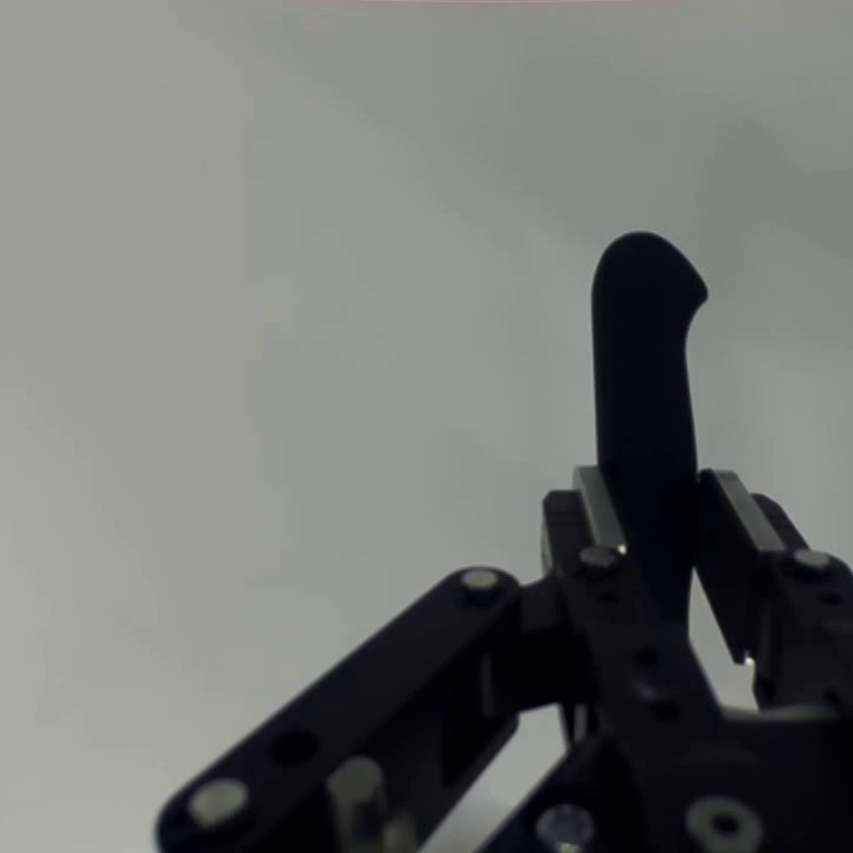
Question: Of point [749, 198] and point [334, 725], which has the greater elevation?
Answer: Of point [749, 198] and point [334, 725], point [334, 725] is higher.

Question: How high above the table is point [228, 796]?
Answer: Point [228, 796] is 15.6 centimetres above the table.

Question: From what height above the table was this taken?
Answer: The lens's height over the table is 23.6 centimetres.

